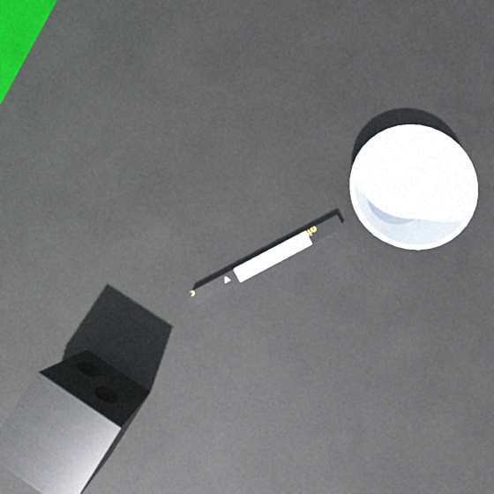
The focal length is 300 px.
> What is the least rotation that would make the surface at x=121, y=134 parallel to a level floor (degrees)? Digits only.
0
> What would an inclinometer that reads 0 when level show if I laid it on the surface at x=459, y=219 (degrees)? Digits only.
70
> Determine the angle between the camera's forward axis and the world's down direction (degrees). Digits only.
5
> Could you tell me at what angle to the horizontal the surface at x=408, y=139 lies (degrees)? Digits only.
61
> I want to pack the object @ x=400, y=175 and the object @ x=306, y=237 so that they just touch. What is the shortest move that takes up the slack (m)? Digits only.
0.017
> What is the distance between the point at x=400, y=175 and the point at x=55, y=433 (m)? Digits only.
0.363
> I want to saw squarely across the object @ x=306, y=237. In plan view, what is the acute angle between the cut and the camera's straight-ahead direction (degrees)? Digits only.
28
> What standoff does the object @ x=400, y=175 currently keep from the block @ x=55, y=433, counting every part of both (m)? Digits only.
0.246
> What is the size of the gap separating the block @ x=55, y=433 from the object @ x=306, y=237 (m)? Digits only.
0.091
